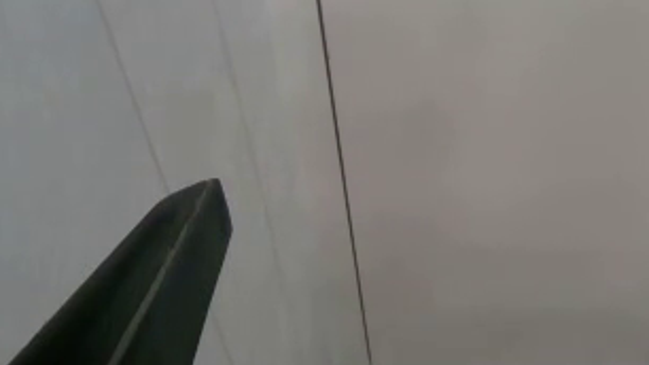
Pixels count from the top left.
- What's the depth to pixel (490, 291), in inches? Digits only.
= 23.8
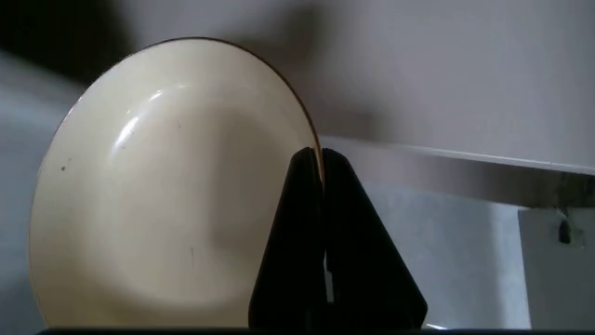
- What's the depth to pixel (424, 113), in inches? Digits only.
= 7.7
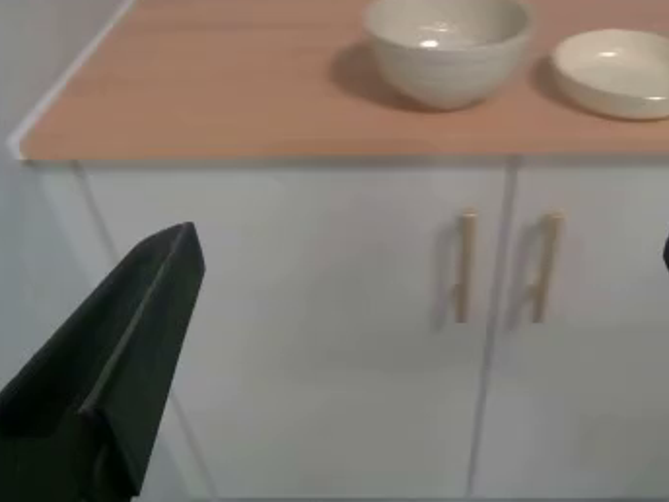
- What's the depth to pixel (409, 343), in inches? Digits only.
= 27.8
